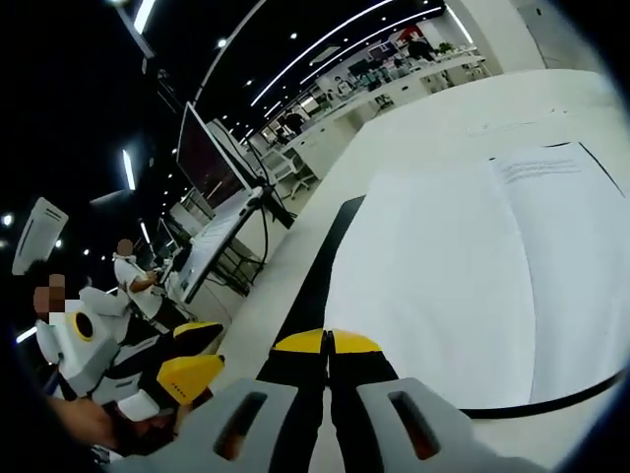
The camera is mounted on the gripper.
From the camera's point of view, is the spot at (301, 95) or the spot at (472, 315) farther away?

The spot at (301, 95).

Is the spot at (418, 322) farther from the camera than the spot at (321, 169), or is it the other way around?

The spot at (321, 169).

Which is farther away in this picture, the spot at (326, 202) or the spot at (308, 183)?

The spot at (308, 183).

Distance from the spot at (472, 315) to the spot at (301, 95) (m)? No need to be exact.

6.10 meters.

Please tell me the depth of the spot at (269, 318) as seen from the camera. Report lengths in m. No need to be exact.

0.31 meters.

